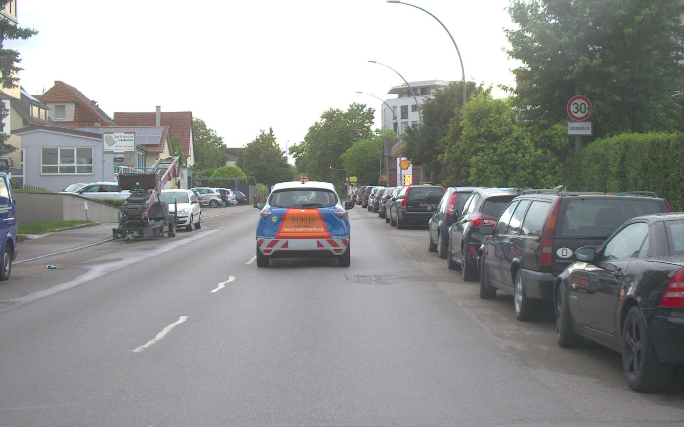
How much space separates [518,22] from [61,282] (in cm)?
1489

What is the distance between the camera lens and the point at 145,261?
23.6 meters

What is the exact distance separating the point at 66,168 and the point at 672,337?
2816 inches

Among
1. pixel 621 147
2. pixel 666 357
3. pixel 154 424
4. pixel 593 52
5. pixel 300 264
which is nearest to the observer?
pixel 154 424

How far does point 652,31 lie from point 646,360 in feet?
67.4

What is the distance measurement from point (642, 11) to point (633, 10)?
0.68 metres

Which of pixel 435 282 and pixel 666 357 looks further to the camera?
pixel 435 282

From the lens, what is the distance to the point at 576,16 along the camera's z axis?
1103 inches

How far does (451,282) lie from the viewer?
1771 centimetres

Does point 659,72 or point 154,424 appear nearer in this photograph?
point 154,424

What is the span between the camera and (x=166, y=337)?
38.7 ft

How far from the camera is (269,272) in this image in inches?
783

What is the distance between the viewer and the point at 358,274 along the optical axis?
750 inches

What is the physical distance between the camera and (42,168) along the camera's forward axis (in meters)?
77.0

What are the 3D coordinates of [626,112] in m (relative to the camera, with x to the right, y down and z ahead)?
(6.65, -2.21, 28.27)

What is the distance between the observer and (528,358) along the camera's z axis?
1025 cm

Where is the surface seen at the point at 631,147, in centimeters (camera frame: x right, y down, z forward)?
(561, -118, 2348)

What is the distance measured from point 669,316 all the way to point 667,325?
15 centimetres

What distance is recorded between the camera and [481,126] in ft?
151

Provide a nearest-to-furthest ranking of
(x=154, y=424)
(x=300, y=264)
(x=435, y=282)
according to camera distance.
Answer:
(x=154, y=424), (x=435, y=282), (x=300, y=264)

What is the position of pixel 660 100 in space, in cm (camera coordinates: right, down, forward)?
(733, -247, 2791)

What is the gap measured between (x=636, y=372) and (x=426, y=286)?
8043mm

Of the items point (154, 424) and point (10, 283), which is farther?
point (10, 283)
